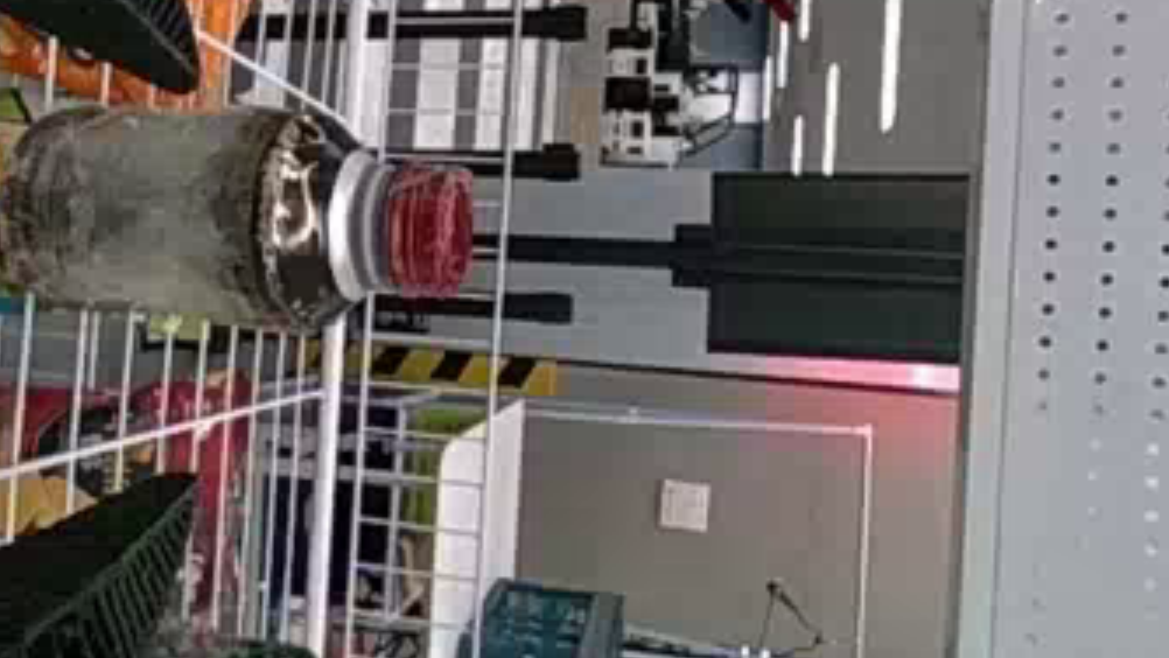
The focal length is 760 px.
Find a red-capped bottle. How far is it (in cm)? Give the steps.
Position in the image: (180, 215)
Edges: (223, 325), (248, 106)
Span in the image = √((248 − 223)² + (325 − 106)²) = 220 px
Actual span ≈ 6.2 cm
Distance = focal length × actual span ÷ span in the image = 760 × 6.2 ÷ 220 = 21.4 cm
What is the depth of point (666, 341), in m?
2.077
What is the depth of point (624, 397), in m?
2.067
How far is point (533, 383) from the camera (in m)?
2.088
